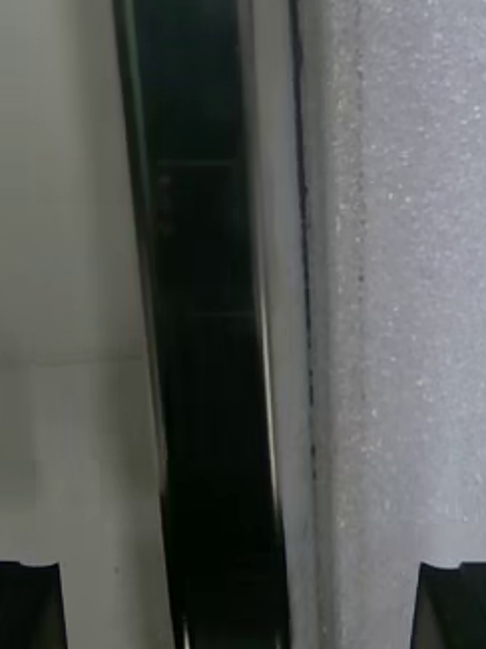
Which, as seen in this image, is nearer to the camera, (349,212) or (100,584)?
(349,212)

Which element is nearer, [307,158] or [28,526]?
[307,158]

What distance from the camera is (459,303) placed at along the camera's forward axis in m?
0.102

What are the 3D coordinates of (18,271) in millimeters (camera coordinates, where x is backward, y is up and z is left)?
(-103, 7, 29)

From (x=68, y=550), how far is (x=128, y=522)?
0.034 ft

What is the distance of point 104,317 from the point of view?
4.18 inches

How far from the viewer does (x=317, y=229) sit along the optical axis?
0.320ft

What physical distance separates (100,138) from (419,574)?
69mm

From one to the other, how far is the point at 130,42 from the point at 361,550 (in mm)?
79

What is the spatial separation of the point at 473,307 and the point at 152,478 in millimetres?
51

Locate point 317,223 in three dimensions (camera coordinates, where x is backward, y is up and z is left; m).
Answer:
(-0.097, 0.013, -0.009)

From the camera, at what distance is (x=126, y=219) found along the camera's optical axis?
0.329ft

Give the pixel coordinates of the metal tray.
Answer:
(188, 166)

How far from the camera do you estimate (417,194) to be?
0.095 meters

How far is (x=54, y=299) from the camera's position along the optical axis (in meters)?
0.105

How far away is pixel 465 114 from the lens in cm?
9.2

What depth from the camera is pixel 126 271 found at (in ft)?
0.339
